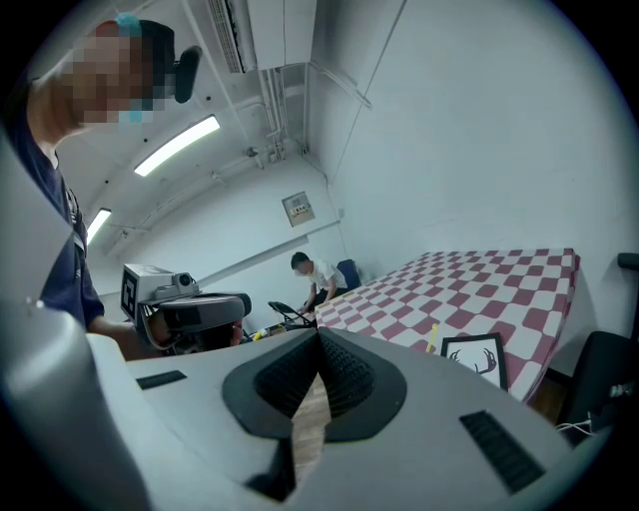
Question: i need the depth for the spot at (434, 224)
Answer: 0.91 m.

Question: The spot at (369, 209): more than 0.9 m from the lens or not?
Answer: Yep.

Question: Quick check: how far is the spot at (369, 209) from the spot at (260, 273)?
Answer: 2.21 m.

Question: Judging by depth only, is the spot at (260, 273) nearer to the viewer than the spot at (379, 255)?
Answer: Nope.

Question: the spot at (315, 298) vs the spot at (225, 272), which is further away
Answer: The spot at (225, 272).

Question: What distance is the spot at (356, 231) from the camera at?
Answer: 2.40 m.

